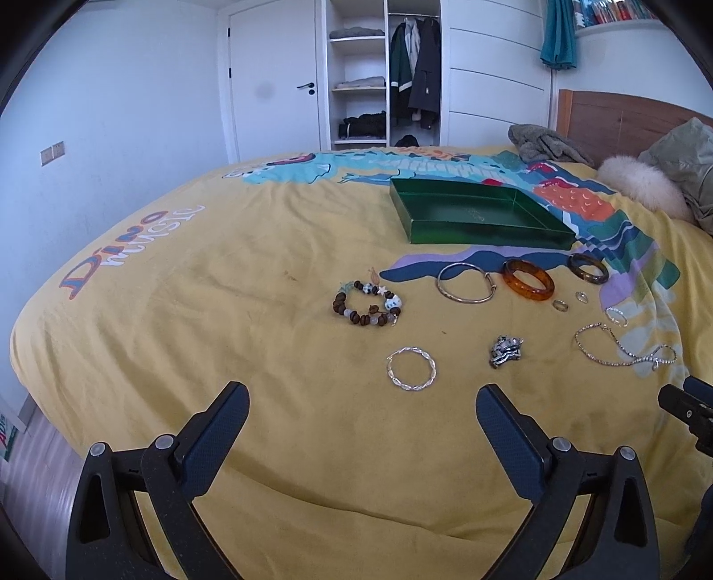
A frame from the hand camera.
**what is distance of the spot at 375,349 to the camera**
23.4 cm

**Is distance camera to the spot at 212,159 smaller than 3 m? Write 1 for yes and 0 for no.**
1

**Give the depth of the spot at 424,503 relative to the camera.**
14.0 cm

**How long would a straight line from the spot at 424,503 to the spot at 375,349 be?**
13.3 cm

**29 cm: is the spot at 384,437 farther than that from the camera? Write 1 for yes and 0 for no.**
0

